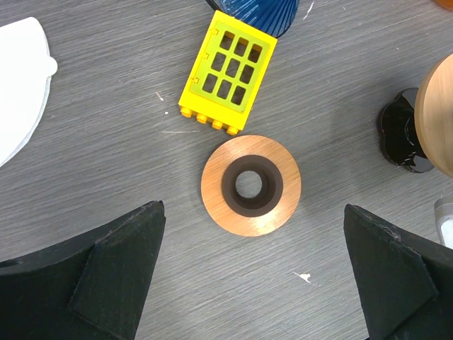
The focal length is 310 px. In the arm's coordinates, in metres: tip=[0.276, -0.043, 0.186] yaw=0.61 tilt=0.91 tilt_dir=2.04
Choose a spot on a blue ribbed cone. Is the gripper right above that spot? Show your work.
Blue ribbed cone: at (267, 14)
Going straight down, the gripper lands at: (228, 194)
Gap right in the image ≈ 0.041 m
Gap up in the image ≈ 0.186 m
Image right, in the arm's axes = (cos(yaw), sin(yaw)) = (cos(0.61), sin(0.61)) = (0.820, 0.573)
Image up, in the arm's axes = (-sin(yaw), cos(yaw)) = (-0.573, 0.820)
Move = gap right · image right + gap up · image up = 0.041 · (0.820, 0.573) + 0.186 · (-0.573, 0.820) = (-0.073, 0.176) m
Goal = tip + move = (0.276, -0.043) + (-0.073, 0.176) = (0.203, 0.133) m
Distance to move = √((-0.073)² + 0.176²) = 0.191 m
Lined up (within 0.02 m)? 0.191 ≥ 0.02, so no
